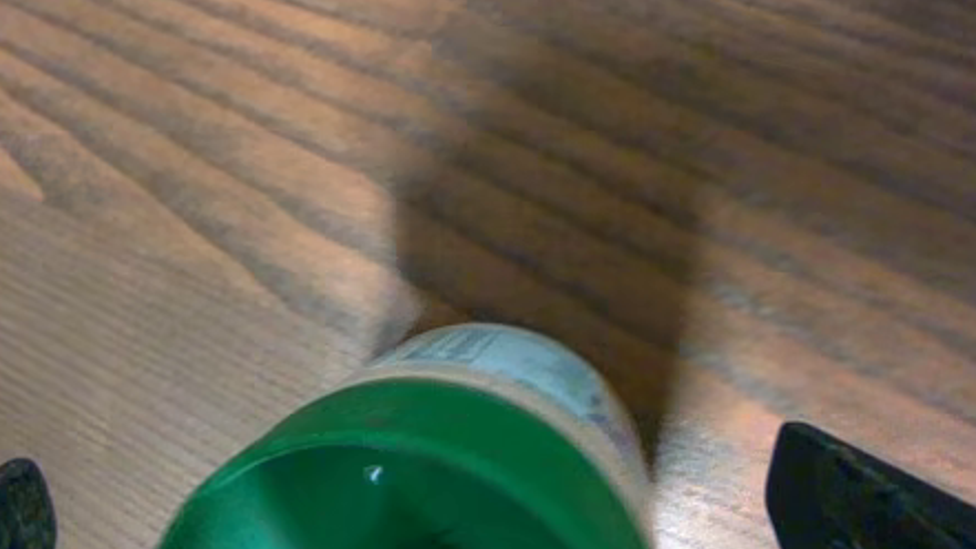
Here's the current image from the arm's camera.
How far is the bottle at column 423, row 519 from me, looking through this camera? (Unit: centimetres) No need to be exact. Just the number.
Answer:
8
